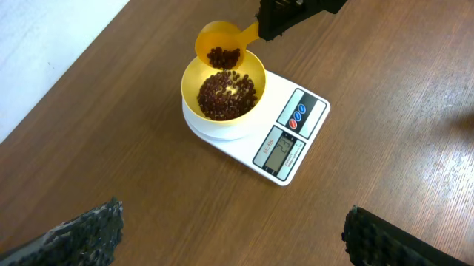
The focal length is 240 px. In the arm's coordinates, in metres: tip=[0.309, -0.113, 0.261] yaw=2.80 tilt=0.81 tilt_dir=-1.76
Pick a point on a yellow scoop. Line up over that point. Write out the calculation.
Yellow scoop: at (221, 34)
Spot straight below the gripper: (265, 219)
Gap right in the picture ≈ -0.040 m
Gap up in the picture ≈ 0.204 m
Picture right, in the arm's axes = (cos(yaw), sin(yaw)) = (cos(2.80), sin(2.80)) = (-0.942, 0.335)
Picture up, in the arm's axes = (-sin(yaw), cos(yaw)) = (-0.335, -0.942)
Move = gap right × picture right + gap up × picture up = -0.040 × (-0.942, 0.335) + 0.204 × (-0.335, -0.942) = (-0.031, -0.206) m
Goal = tip + move = (0.309, -0.113) + (-0.031, -0.206) = (0.278, -0.319) m
Length of the move = √((-0.031)² + (-0.206)²) = 0.208 m
Already lined up (within 0.02 m)? 0.208 ≥ 0.02, so no
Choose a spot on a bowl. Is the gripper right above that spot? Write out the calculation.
Bowl: at (198, 71)
Spot straight below the gripper: (265, 219)
Gap right in the picture ≈ -0.091 m
Gap up in the picture ≈ 0.209 m
Picture right, in the arm's axes = (cos(yaw), sin(yaw)) = (cos(2.80), sin(2.80)) = (-0.942, 0.335)
Picture up, in the arm's axes = (-sin(yaw), cos(yaw)) = (-0.335, -0.942)
Move = gap right × picture right + gap up × picture up = -0.091 × (-0.942, 0.335) + 0.209 × (-0.335, -0.942) = (0.016, -0.227) m
Goal = tip + move = (0.309, -0.113) + (0.016, -0.227) = (0.325, -0.340) m
Length of the move = √(0.016² + (-0.227)²) = 0.228 m
Lined up (within 0.02 m)? 0.228 ≥ 0.02, so no
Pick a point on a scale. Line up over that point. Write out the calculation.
Scale: at (267, 142)
Spot straight below the gripper: (265, 219)
Gap right in the picture ≈ 0.008 m
Gap up in the picture ≈ 0.109 m
Picture right, in the arm's axes = (cos(yaw), sin(yaw)) = (cos(2.80), sin(2.80)) = (-0.942, 0.335)
Picture up, in the arm's axes = (-sin(yaw), cos(yaw)) = (-0.335, -0.942)
Move = gap right × picture right + gap up × picture up = 0.008 × (-0.942, 0.335) + 0.109 × (-0.335, -0.942) = (-0.044, -0.100) m
Goal = tip + move = (0.309, -0.113) + (-0.044, -0.100) = (0.265, -0.213) m
Length of the move = √((-0.044)² + (-0.100)²) = 0.109 m
Already lined up (within 0.02 m)? 0.109 ≥ 0.02, so no
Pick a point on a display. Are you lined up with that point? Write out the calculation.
Display: at (282, 148)
Spot straight below the gripper: (265, 219)
Gap right in the picture ≈ 0.029 m
Gap up in the picture ≈ 0.101 m
Picture right, in the arm's axes = (cos(yaw), sin(yaw)) = (cos(2.80), sin(2.80)) = (-0.942, 0.335)
Picture up, in the arm's axes = (-sin(yaw), cos(yaw)) = (-0.335, -0.942)
Move = gap right × picture right + gap up × picture up = 0.029 × (-0.942, 0.335) + 0.101 × (-0.335, -0.942) = (-0.061, -0.085) m
Goal = tip + move = (0.309, -0.113) + (-0.061, -0.085) = (0.248, -0.198) m
Length of the move = √((-0.061)² + (-0.085)²) = 0.105 m
Lined up (within 0.02 m)? 0.105 ≥ 0.02, so no
